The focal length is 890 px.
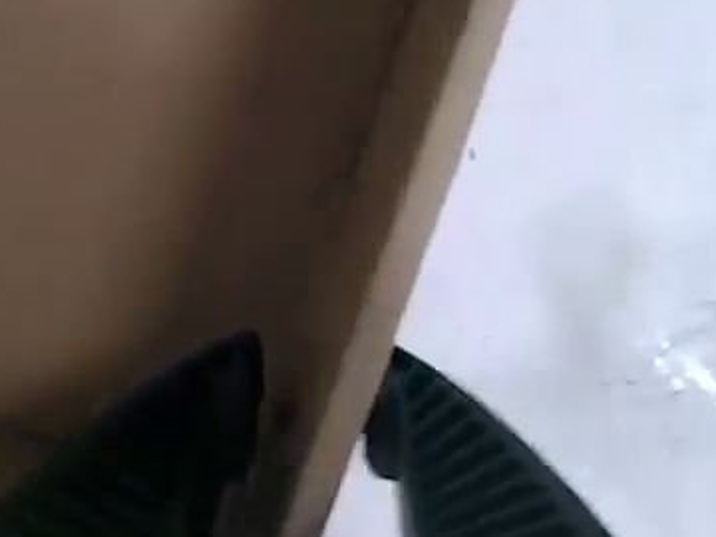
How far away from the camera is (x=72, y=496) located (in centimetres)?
10.1

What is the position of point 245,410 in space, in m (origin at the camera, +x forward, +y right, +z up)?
(0.128, -0.016, -0.020)

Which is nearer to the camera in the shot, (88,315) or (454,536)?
(454,536)

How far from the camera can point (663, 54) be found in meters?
0.171

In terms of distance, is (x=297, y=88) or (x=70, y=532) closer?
(x=70, y=532)

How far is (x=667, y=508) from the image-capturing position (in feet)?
0.583

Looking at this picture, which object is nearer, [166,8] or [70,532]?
[70,532]

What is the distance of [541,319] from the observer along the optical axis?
6.73 inches

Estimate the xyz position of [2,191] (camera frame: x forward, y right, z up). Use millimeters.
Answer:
(149, -60, 13)

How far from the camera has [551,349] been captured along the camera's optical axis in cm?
17.2

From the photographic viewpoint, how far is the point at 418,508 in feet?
0.336

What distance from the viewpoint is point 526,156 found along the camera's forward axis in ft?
0.555

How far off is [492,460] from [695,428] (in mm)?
83

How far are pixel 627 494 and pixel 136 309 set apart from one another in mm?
100

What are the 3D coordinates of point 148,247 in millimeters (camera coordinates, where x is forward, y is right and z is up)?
(153, -36, 4)

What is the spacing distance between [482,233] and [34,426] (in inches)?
3.47

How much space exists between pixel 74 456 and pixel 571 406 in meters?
0.100

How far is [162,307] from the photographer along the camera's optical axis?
154mm

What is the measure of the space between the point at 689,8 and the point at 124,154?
0.107m

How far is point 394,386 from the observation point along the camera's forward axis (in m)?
0.124

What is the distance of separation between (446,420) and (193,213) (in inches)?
2.40
